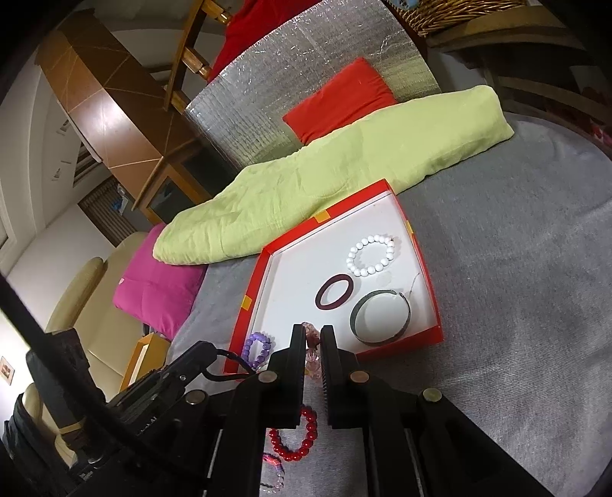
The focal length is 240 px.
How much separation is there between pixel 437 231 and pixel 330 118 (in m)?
0.688

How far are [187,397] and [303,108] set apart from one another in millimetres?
938

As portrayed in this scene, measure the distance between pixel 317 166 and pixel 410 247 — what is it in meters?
0.265

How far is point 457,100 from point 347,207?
0.284 metres

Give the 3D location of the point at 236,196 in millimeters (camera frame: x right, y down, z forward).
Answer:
(-209, -208, 624)

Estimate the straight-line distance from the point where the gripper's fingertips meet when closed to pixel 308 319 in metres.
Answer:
0.154

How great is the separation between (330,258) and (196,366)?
231 mm

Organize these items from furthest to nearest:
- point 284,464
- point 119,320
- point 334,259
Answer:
1. point 119,320
2. point 334,259
3. point 284,464

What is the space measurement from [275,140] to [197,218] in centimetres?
56.4

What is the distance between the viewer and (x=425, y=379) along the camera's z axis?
0.156 m

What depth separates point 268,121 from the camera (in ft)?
2.743

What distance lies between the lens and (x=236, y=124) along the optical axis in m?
0.854

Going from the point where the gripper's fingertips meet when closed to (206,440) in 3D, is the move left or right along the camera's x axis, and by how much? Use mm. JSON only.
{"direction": "left", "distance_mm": 33}

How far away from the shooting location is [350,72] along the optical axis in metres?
0.604

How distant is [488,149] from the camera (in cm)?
27.6

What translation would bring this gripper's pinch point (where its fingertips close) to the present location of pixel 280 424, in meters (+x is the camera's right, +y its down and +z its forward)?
(-0.011, 0.015, -0.063)

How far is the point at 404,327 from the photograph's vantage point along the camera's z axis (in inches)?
7.64

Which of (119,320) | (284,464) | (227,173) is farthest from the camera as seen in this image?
(227,173)

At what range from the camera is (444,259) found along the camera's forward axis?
0.721 feet

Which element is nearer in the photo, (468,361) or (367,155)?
(468,361)

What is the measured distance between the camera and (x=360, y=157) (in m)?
0.392

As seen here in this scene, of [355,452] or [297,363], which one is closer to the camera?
[297,363]

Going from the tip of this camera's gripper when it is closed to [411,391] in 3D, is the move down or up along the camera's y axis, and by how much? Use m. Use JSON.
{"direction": "down", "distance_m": 0.060}

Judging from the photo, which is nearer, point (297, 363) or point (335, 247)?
point (297, 363)

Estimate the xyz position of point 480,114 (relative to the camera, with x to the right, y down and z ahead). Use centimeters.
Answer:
(26.8, -24.4, 23.6)

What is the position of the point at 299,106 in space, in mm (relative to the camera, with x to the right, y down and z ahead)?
(-42, -626, 745)

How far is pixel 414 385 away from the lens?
0.519ft
